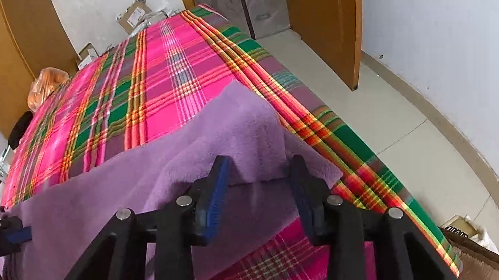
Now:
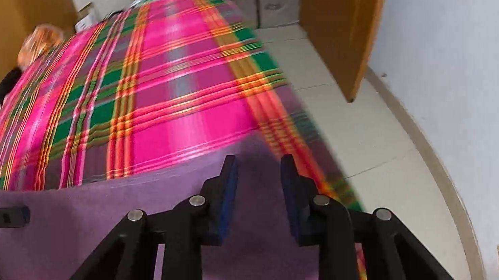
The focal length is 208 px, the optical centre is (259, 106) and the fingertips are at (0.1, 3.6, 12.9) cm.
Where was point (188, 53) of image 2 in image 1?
[186, 54]
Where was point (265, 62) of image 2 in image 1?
[253, 45]
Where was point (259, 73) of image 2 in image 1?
[248, 52]
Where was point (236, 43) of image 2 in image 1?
[226, 38]
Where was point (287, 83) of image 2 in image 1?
[270, 55]
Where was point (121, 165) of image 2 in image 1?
[137, 143]
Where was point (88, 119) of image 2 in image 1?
[105, 122]
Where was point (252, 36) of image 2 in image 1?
[239, 30]
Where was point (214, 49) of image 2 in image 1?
[209, 47]
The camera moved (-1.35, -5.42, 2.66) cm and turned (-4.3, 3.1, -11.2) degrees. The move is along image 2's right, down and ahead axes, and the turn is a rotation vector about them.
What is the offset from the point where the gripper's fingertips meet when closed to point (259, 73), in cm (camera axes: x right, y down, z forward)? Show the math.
Same point in image 1: (248, 52)
Lens distortion: small
Corrected for the turn = (248, 52) rotated by (4.3, -3.1, 11.2) degrees = (249, 33)
Disparity in y = 33 - 73 = -40 px
Pixels from centre = 33 - 106 = -73 px
Depth = (focal length * move down - pixels from centre * move ahead) / disparity = (208 * (-5.42) - (-73) * 2.66) / (-40) = (-1127.36 - (-194.18)) / (-40) = -933.18 / (-40) = 23.3 cm
Right of the camera = (x - centre x) * depth / focal length = (259 - 259) * 23.3 / 208 = 0.0 cm
Down from the camera = (y - centre y) * depth / focal length = (73 - 106) * 23.3 / 208 = -3.7 cm
From the fingertips = (right, down, depth) - fingertips = (0.0, -3.7, 23.3) - (0.1, 3.6, 12.9) = (-0.1, -7.3, 10.4) cm
Between the fingers? no
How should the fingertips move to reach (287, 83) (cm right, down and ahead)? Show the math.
Same point in image 1: (270, 55)
Lens distortion: small
Corrected for the turn = (270, 55) rotated by (4.3, -3.1, 11.2) degrees = (270, 40)
Disparity in y = 40 - 83 = -43 px
Pixels from centre = 40 - 106 = -66 px
Depth = (focal length * move down - pixels from centre * move ahead) / disparity = (208 * (-5.42) - (-66) * 2.66) / (-43) = (-1127.36 - (-175.56)) / (-43) = -951.8 / (-43) = 22.1 cm
Right of the camera = (x - centre x) * depth / focal length = (287 - 259) * 22.1 / 208 = 3.0 cm
Down from the camera = (y - centre y) * depth / focal length = (83 - 106) * 22.1 / 208 = -2.4 cm
From the fingertips = (right, down, depth) - fingertips = (3.0, -2.4, 22.1) - (0.1, 3.6, 12.9) = (2.9, -6.0, 9.2) cm
Between the fingers? no
